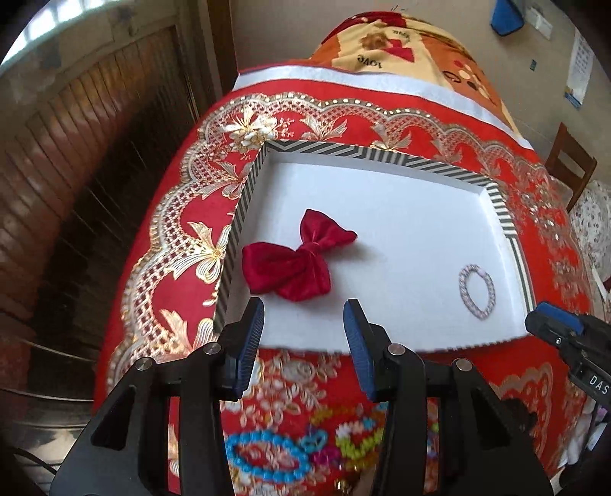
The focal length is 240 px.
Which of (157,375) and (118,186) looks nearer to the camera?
(157,375)

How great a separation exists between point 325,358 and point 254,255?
4.15 inches

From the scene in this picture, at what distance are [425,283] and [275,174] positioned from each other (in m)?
0.211

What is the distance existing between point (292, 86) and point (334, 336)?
0.383 metres

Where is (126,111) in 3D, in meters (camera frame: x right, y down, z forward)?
(-0.311, -0.245, 0.274)

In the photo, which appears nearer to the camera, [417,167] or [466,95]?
[417,167]

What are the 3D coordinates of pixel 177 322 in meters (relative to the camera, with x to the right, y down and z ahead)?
(-0.117, 0.068, 0.192)

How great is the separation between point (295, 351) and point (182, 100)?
0.592 m

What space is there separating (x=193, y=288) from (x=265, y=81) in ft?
1.202

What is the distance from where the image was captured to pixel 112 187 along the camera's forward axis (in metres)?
0.291

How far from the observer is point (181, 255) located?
0.741 feet

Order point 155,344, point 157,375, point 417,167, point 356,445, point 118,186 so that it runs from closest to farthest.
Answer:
point 157,375 < point 356,445 < point 155,344 < point 417,167 < point 118,186

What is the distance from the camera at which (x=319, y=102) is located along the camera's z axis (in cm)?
32.7

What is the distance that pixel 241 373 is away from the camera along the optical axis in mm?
70

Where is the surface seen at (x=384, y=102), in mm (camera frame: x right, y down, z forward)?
(140, -252, 327)

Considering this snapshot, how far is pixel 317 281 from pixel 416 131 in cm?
31.1

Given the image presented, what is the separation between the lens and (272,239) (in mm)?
234

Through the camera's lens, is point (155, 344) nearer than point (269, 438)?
No

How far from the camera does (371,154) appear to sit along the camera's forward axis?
0.264 m

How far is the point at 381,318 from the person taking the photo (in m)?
0.197

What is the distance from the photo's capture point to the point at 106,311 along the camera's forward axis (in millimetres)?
288

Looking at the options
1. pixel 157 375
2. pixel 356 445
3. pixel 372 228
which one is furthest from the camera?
pixel 372 228

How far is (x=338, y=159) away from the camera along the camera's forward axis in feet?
0.905
